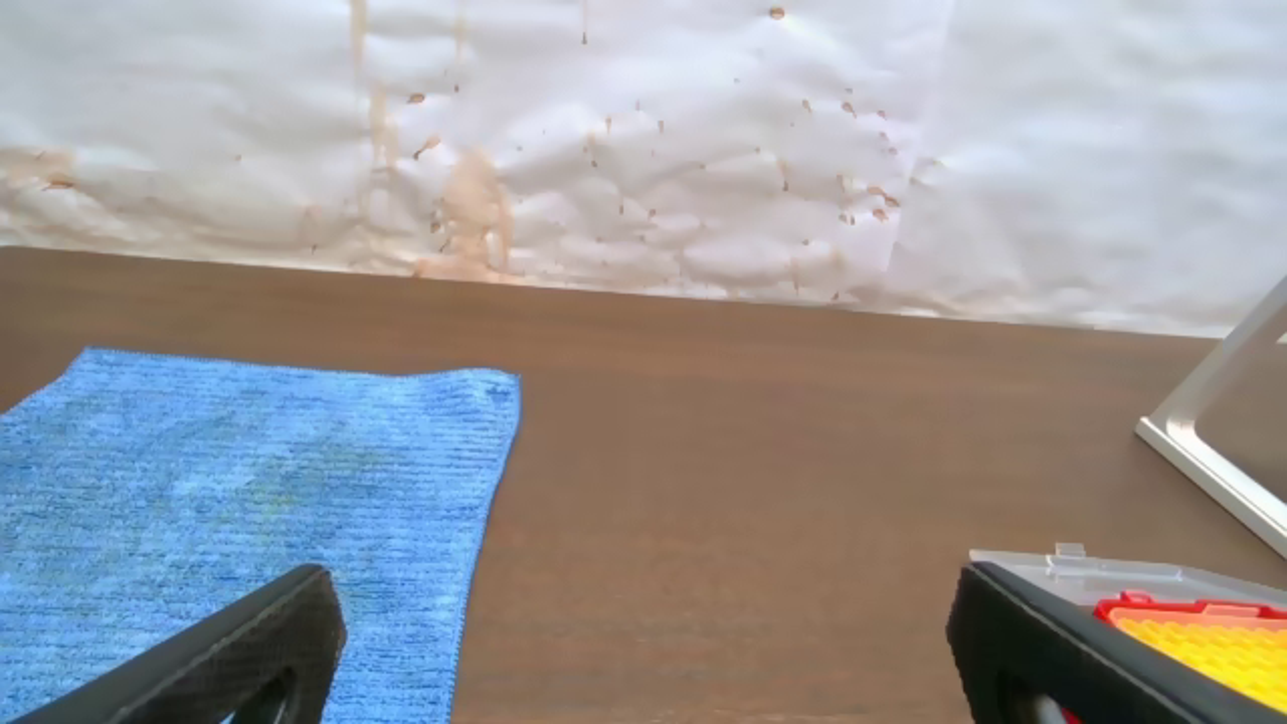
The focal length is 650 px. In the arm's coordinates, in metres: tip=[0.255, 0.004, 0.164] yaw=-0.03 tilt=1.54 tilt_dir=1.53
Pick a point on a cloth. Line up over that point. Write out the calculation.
Cloth: at (244, 483)
Where the gripper would land: below the picture
Offset right in the picture ≈ -0.199 m
Offset up in the picture ≈ 0.190 m
Picture right, in the arm's axes = (cos(yaw), sin(yaw)) = (cos(-0.03), sin(-0.03)) = (1.000, -0.030)
Picture up, in the arm's axes = (-sin(yaw), cos(yaw)) = (0.030, 1.000)
Move = offset right × picture right + offset up × picture up = -0.199 × (1.000, -0.030) + 0.190 × (0.030, 1.000) = (-0.193, 0.196) m
Goal = tip + move = (0.255, 0.004) + (-0.193, 0.196) = (0.062, 0.200) m
Distance to move = √((-0.193)² + 0.196²) = 0.275 m
Lined up before the move (within 0.02 m)? 0.275 ≥ 0.02, so no
